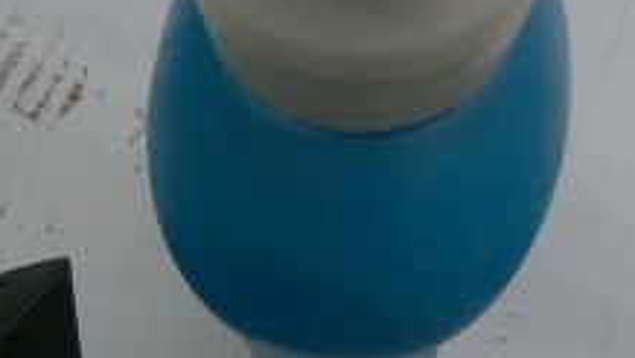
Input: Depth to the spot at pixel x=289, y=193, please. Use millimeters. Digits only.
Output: 66
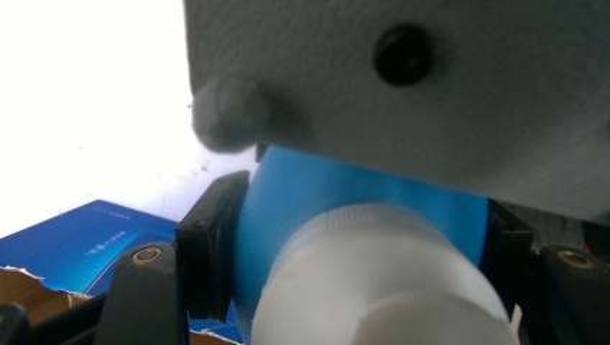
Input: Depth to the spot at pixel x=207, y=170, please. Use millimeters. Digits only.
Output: 384
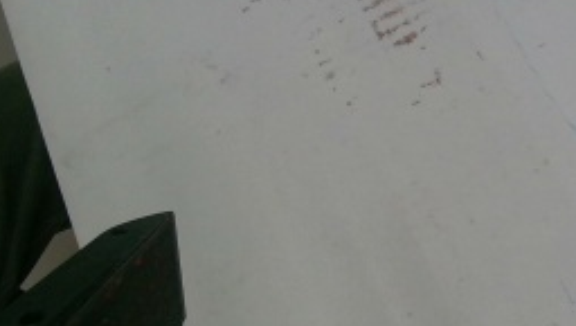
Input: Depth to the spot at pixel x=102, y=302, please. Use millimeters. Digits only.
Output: 70
